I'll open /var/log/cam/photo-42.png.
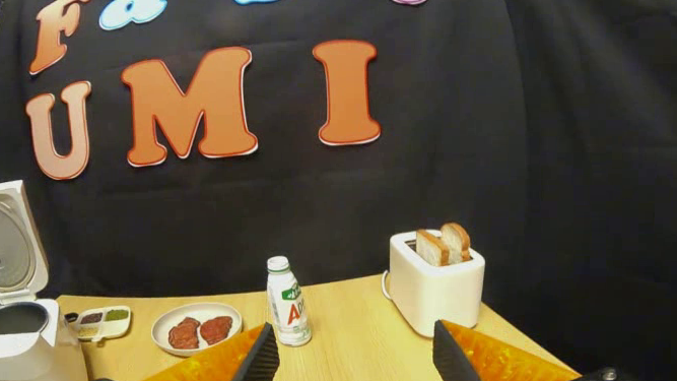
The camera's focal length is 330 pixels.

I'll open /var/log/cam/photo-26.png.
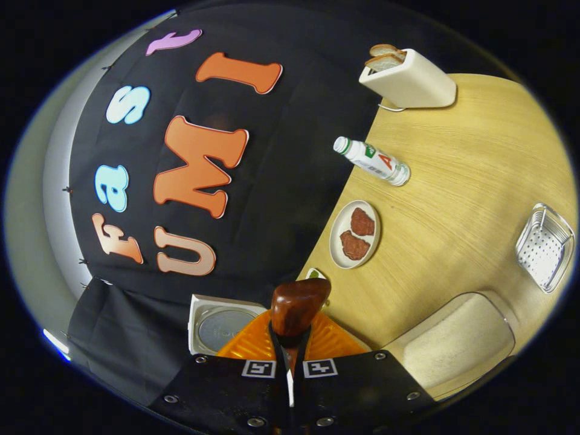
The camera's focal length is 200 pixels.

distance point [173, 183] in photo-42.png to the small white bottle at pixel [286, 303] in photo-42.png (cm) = 50.5
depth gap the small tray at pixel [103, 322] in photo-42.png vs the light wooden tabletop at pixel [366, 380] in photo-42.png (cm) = 14.9
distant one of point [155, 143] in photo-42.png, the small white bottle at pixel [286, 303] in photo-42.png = point [155, 143] in photo-42.png
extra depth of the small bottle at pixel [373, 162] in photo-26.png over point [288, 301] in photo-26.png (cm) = 25.9
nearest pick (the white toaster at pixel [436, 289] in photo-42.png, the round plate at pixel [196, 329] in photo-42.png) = white toaster
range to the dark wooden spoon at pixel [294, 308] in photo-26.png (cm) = 8.3
